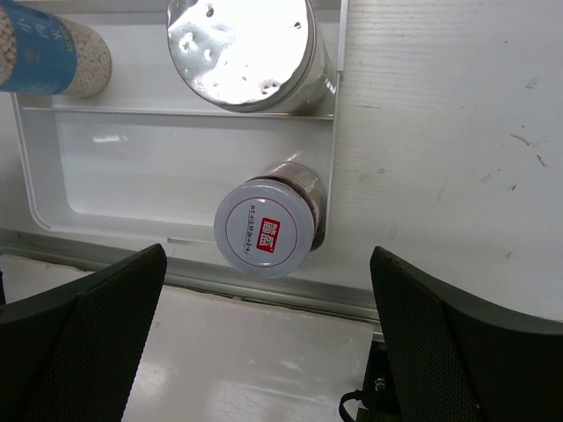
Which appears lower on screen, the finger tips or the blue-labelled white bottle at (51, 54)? The finger tips are lower in the 2D image.
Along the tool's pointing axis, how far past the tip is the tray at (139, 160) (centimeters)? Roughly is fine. 16 cm along the approach axis.
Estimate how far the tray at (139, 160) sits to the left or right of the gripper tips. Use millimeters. Probably 126 mm to the left.
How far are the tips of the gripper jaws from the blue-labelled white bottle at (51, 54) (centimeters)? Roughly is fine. About 22 cm from the blue-labelled white bottle at (51, 54).
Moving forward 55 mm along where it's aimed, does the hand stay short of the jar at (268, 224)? No.
